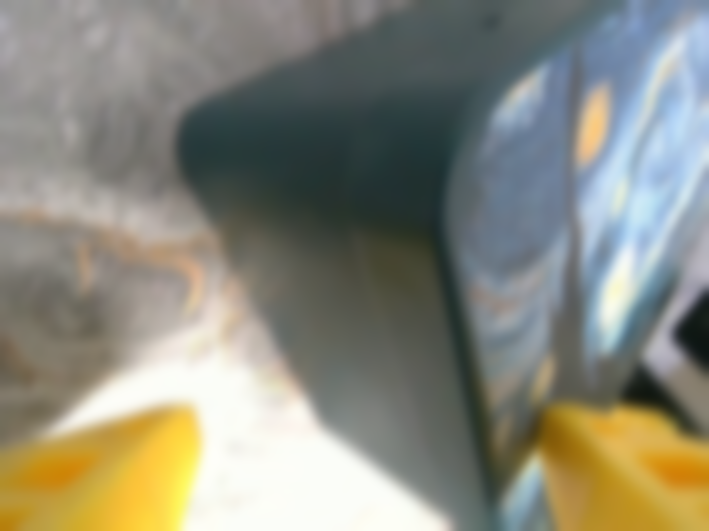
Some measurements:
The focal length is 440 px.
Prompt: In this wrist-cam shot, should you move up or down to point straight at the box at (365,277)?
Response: Up.

